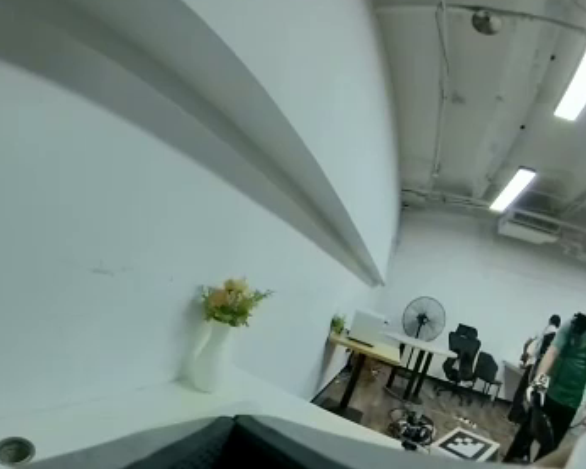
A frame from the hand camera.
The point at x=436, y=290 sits 461.4 centimetres from the camera.
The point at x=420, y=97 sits 256.2 centimetres from the camera.
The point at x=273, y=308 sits 105.8 centimetres from the camera.
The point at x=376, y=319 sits 215.1 centimetres from the camera.
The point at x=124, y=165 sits 42.5 centimetres from the camera.
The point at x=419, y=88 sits 245.5 centimetres from the camera.
